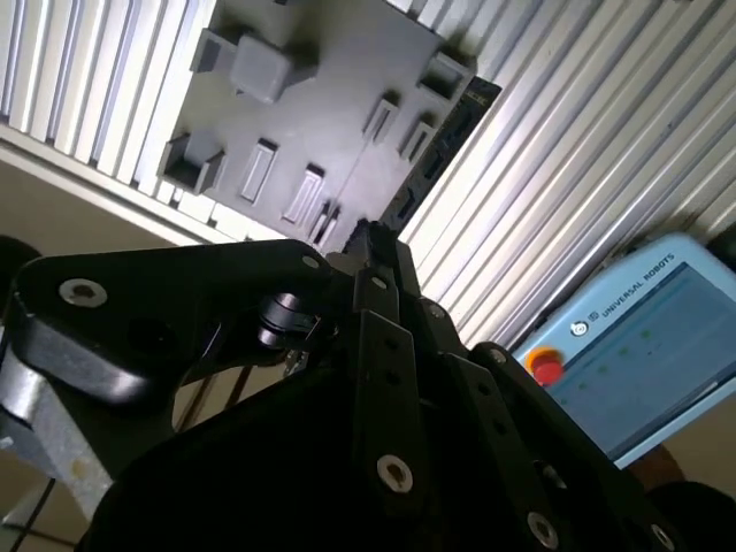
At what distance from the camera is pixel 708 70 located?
36.6 centimetres

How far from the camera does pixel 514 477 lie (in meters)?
0.070

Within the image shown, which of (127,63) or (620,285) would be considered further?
(620,285)

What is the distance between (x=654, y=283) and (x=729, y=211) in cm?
10.0

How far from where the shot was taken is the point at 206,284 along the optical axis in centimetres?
8.6

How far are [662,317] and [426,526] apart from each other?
46.5cm

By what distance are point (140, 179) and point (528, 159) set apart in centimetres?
36.0

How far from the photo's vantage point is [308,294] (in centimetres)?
10.5

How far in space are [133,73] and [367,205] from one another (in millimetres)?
230

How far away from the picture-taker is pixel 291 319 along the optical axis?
4.15 inches

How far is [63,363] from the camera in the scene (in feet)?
0.213

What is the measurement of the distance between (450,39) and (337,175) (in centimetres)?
14.5

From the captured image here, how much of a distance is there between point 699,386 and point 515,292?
0.736 ft

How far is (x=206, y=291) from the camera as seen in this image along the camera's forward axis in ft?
0.277

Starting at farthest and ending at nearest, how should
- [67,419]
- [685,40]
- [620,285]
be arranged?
[620,285] > [685,40] > [67,419]

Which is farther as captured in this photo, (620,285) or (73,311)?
(620,285)

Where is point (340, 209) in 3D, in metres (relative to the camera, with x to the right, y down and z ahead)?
(-0.024, -0.061, 0.426)

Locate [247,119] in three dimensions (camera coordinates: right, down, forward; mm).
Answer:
(-103, -135, 392)

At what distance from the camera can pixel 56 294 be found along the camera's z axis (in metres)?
0.068

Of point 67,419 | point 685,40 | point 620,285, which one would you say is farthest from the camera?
point 620,285

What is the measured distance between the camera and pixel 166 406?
7.1 cm

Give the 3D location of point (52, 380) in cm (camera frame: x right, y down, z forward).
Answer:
(-4.6, 1.5, 6.6)

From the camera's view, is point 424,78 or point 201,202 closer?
point 424,78
